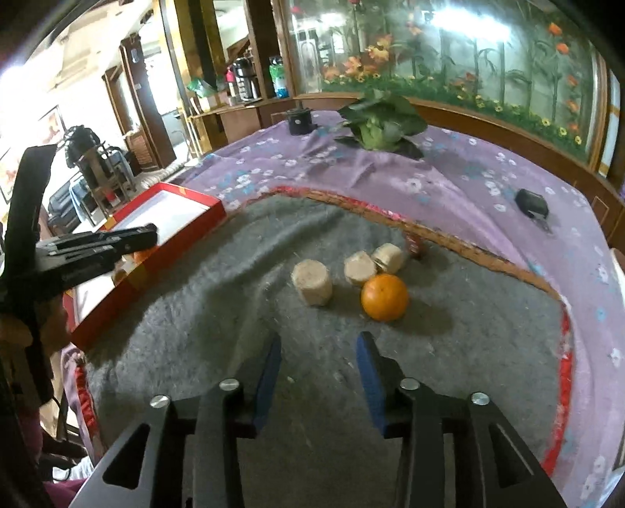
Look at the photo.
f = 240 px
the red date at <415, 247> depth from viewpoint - 19.7 centimetres.
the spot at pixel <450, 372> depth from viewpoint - 13.9 centimetres.
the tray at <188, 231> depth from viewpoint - 25.0 centimetres.
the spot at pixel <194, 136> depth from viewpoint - 174.1 centimetres.
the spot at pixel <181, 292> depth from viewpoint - 21.2 centimetres.
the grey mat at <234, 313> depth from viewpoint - 19.3 centimetres.
